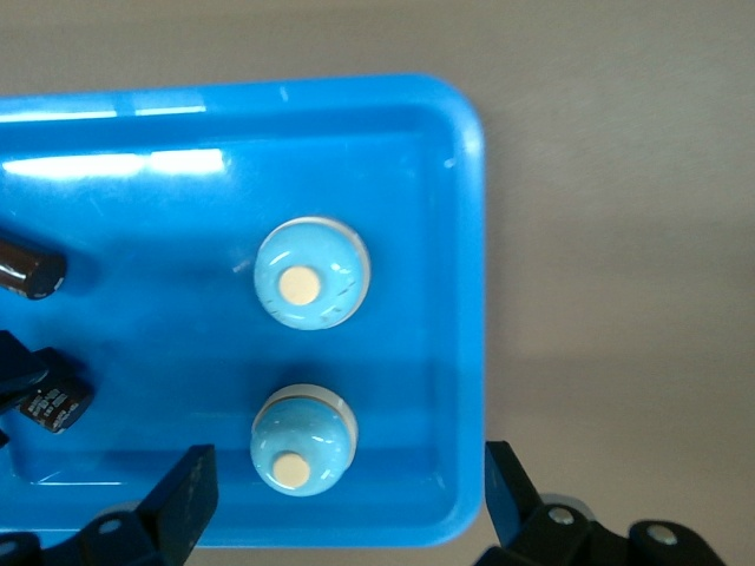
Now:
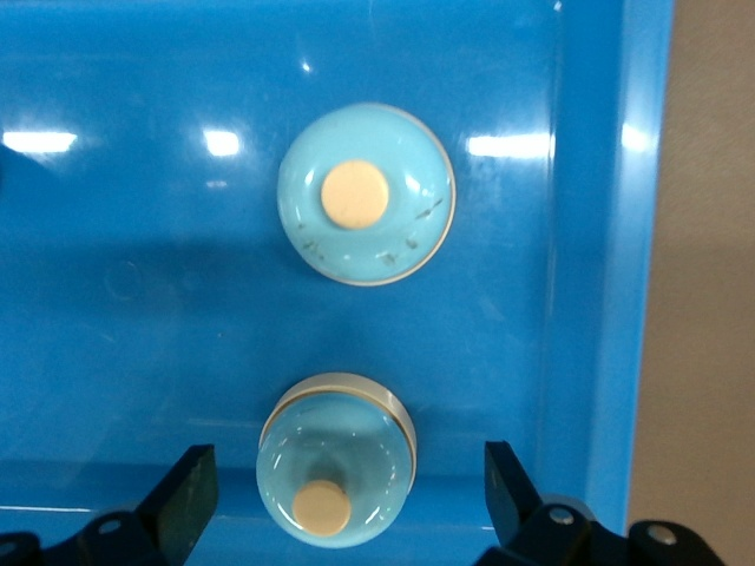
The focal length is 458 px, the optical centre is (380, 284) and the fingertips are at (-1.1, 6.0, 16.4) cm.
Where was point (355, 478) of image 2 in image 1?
[313, 451]
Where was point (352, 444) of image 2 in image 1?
[311, 431]
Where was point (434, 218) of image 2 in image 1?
[350, 293]
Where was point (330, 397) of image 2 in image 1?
[297, 401]
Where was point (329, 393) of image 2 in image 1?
[296, 398]
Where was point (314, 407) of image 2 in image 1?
[286, 408]
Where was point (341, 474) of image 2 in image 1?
[304, 450]
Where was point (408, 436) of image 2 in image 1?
[348, 423]
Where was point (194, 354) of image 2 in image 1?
[203, 373]
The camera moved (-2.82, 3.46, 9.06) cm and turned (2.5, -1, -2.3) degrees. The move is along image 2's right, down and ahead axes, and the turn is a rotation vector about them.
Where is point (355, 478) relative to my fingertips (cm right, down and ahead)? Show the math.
Match in image 1: (313, 451)
Lens distortion: small
Corrected for the turn = (313, 451) rotated by (-2.5, 1, 2.3) degrees = (313, 471)
Disparity in x = 313 − 355 = -42 px
Pixels from centre = 313 − 380 = -67 px
Depth = (focal length × move right − pixels from centre × move ahead) / disparity = (458 × (-2.82) − (-67) × 9.06) / (-42) = (-1291.56 − (-607.02)) / (-42) = -684.54 / (-42) = 16.3 cm
Right of the camera = (x − centre x) × depth / focal length = (355 − 380) × 16.3 / 458 = -0.9 cm
Down from the camera = (y − centre y) × depth / focal length = (478 − 284) × 16.3 / 458 = 6.9 cm
From the fingertips = (right, down, depth) − fingertips = (-0.9, 6.9, 16.3) − (-1.1, 6.0, 16.4) = (0.2, 0.9, -0.1) cm
Is that point where the fingertips would close? yes
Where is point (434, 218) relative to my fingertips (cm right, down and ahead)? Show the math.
Match in image 1: (350, 293)
Lens distortion: small
Corrected for the turn = (350, 293) rotated by (-2.5, 1, 2.3) degrees = (357, 312)
Disparity in y = 312 − 218 = 94 px
Pixels from centre = 312 − 284 = 28 px
Depth = (focal length × move down − pixels from centre × move ahead) / disparity = (458 × 3.46 − 28 × 9.06) / 94 = (1584.68 − 253.68) / 94 = 1331 / 94 = 14.2 cm
Right of the camera = (x − centre x) × depth / focal length = (434 − 380) × 14.2 / 458 = 1.7 cm
Down from the camera = (y − centre y) × depth / focal length = (218 − 284) × 14.2 / 458 = -2.0 cm
From the fingertips = (right, down, depth) − fingertips = (1.7, -2.0, 14.2) − (-1.1, 6.0, 16.4) = (2.8, -8.0, -2.2) cm
Is that point where the fingertips would close? no
